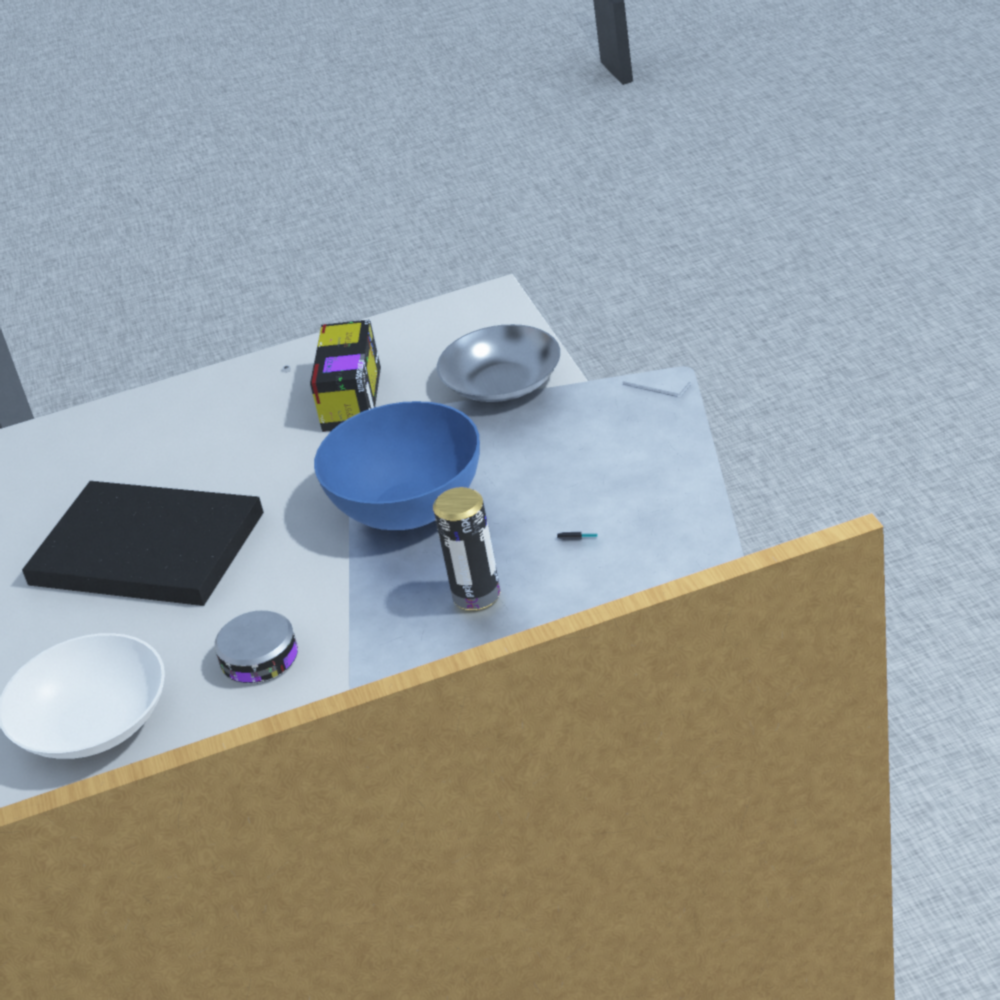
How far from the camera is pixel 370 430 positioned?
219.7cm

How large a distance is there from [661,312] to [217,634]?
208.1cm

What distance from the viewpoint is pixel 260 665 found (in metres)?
1.944

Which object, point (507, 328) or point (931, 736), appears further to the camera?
point (931, 736)

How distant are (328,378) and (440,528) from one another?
1.300 ft

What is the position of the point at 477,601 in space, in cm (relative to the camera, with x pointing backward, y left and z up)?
(-199.0, 2.4, -10.9)

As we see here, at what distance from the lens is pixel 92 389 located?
398.0cm

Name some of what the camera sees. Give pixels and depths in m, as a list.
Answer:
- bowl (82, 695): 1.982 m

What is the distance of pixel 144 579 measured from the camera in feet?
6.849

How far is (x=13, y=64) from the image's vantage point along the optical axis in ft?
17.813

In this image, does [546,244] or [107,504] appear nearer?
[107,504]

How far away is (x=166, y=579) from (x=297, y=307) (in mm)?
2106

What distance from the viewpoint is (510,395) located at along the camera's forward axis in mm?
2259

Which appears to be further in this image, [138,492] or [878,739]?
[138,492]

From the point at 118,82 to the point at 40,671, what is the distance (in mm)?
3559

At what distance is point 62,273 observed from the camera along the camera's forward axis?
440.1cm

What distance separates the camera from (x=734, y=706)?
1.589m

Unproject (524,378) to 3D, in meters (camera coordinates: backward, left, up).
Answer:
(-2.328, -0.031, 0.152)
